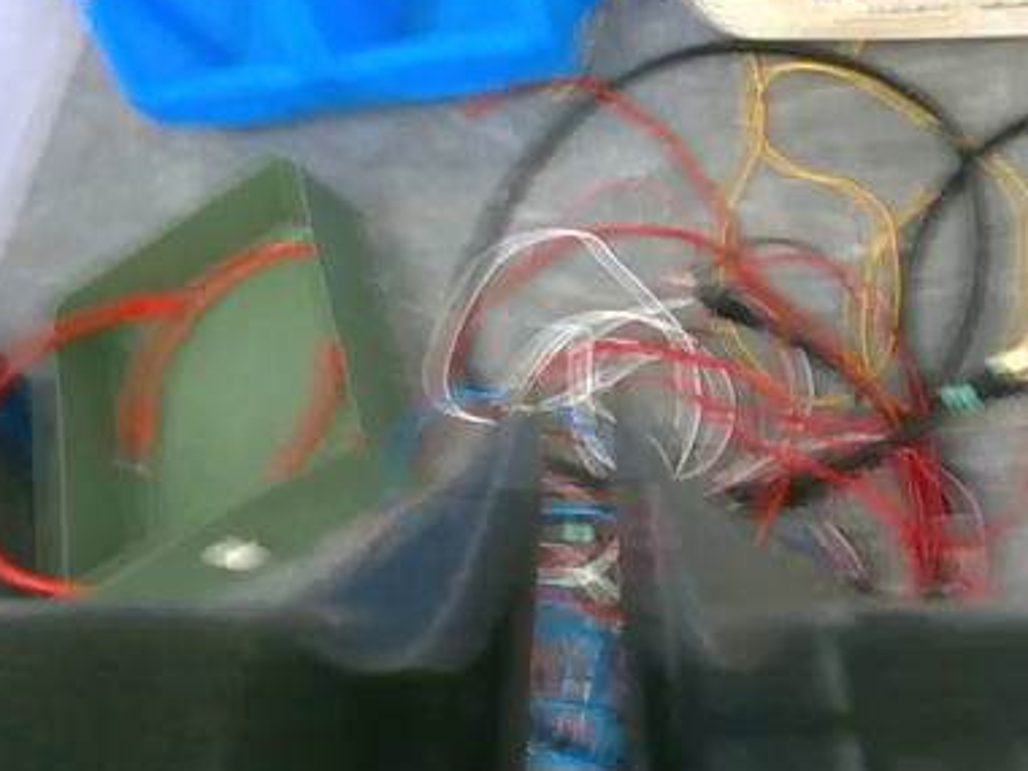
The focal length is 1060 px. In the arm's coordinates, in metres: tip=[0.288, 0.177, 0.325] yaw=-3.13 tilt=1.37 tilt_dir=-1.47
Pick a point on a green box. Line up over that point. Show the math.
Green box: at (158, 550)
Spot straight below the gripper: (925, 672)
Gap right in the picture ≈ -0.329 m
Gap up in the picture ≈ 0.065 m
Picture right, in the arm's axes = (cos(yaw), sin(yaw)) = (cos(-3.13), sin(-3.13)) = (-1.000, -0.012)
Picture up, in the arm's axes = (-sin(yaw), cos(yaw)) = (0.012, -1.000)
Move = gap right × picture right + gap up × picture up = -0.329 × (-1.000, -0.012) + 0.065 × (0.012, -1.000) = (0.330, -0.061) m
Target = tip + move = (0.288, 0.177) + (0.330, -0.061) = (0.618, 0.116) m
Length of the move = √(0.330² + (-0.061)²) = 0.336 m
Lined up before moving (within 0.02 m)? 0.336 ≥ 0.02, so no
